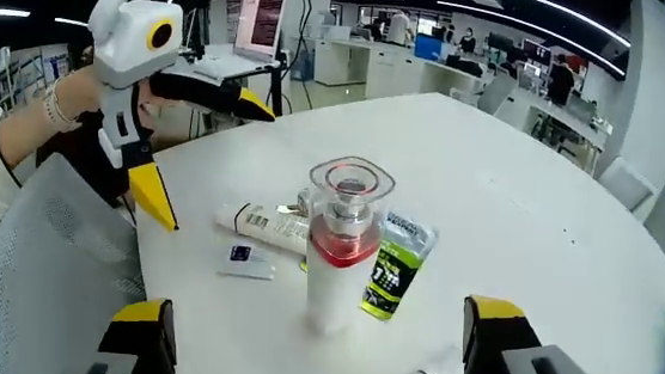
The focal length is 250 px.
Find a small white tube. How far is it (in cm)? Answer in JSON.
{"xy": [284, 231], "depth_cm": 28.5}
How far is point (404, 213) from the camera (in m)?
0.356
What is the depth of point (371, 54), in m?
2.644
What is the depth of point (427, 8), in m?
3.987
